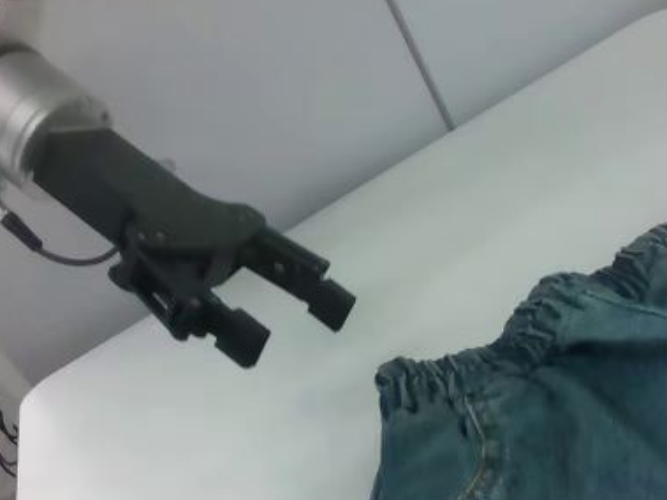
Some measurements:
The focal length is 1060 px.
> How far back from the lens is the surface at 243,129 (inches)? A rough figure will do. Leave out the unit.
31
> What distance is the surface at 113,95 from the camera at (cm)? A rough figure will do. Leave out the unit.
76
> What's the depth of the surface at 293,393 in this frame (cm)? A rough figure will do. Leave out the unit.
60
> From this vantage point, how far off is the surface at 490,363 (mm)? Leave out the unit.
480
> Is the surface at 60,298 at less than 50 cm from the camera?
No.
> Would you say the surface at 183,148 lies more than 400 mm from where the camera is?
Yes.
